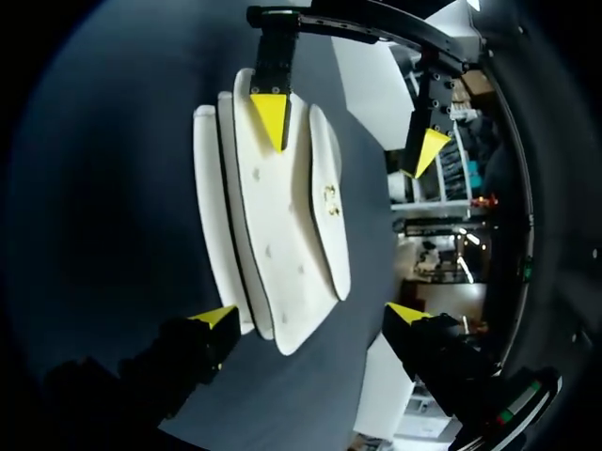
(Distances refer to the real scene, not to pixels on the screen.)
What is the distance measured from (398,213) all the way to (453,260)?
214.8 cm

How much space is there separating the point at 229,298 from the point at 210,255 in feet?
0.127

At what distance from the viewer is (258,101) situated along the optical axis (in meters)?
0.090

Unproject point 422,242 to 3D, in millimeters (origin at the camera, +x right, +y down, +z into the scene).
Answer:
(2341, 203, 3711)

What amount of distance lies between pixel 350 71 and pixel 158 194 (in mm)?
475

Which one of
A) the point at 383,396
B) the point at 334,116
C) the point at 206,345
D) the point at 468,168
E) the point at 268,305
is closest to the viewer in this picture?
the point at 206,345

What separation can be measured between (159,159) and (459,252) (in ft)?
14.394

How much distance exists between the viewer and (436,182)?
2178mm

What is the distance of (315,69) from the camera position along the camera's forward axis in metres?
0.278

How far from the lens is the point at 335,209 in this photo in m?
0.178

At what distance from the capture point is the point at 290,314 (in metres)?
0.126

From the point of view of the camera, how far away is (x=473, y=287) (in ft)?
9.499

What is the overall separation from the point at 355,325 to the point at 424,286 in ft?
13.523

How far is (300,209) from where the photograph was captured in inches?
5.59

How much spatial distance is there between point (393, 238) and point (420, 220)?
7.534 feet

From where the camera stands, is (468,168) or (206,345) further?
(468,168)

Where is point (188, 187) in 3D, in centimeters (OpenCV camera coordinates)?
(-9.0, -3.4, 12.4)

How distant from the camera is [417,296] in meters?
3.721

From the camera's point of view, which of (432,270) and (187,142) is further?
(432,270)

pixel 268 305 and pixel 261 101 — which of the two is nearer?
pixel 261 101

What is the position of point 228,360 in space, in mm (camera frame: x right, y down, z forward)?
(-74, 113, 140)

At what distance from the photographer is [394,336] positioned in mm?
89

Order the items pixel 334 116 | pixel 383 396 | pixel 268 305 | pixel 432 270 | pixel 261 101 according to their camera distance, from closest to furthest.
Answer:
pixel 261 101
pixel 268 305
pixel 334 116
pixel 383 396
pixel 432 270
